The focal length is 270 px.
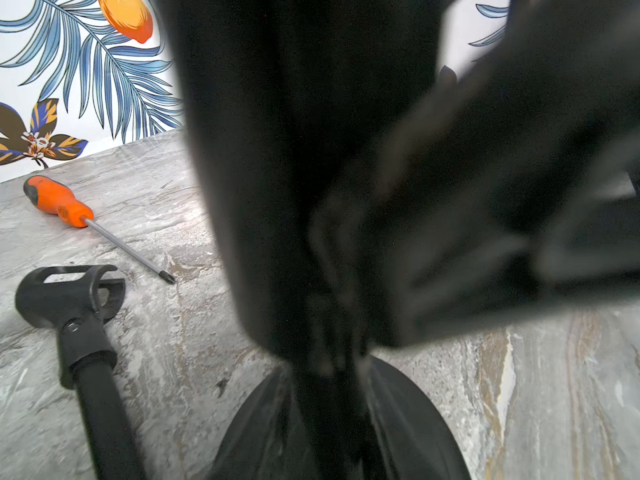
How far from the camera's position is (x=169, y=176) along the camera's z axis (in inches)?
14.25

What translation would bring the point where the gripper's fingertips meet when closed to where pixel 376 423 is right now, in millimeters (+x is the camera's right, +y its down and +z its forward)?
(12, -3, -29)

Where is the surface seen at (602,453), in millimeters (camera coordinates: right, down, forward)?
(134, 95, 130)

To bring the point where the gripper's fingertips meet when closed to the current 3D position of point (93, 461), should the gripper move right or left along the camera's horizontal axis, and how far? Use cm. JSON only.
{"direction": "left", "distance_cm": 10.4}

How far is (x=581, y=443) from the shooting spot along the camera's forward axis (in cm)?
13.3

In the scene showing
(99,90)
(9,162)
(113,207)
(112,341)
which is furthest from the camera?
(99,90)

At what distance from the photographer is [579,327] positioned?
0.176 metres

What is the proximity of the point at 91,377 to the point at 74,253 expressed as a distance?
0.520 ft

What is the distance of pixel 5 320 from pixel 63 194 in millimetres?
137

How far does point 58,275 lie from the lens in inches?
7.69

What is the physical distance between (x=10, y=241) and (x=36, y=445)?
0.224 m

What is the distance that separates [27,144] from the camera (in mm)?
398

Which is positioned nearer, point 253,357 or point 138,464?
point 138,464

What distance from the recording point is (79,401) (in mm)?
143

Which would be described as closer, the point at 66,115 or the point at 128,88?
the point at 66,115

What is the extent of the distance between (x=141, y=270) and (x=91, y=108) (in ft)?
1.226

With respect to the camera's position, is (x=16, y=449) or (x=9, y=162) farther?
(x=9, y=162)

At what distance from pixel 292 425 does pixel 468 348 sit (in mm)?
142

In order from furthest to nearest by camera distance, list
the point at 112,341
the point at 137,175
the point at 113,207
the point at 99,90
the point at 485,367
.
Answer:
the point at 99,90
the point at 137,175
the point at 113,207
the point at 112,341
the point at 485,367

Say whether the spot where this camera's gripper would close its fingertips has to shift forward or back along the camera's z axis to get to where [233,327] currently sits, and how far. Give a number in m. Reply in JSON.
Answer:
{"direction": "forward", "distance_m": 0.091}

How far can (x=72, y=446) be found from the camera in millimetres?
142

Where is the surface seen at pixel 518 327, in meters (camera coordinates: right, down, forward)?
(0.132, 0.054, 0.178)

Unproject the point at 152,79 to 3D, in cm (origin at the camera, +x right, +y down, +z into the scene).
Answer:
(-30.3, -27.3, 47.9)

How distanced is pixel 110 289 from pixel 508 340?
284 mm

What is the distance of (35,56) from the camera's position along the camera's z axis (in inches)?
14.53

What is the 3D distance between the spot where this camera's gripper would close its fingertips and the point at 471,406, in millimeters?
101

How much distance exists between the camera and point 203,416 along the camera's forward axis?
0.488 ft
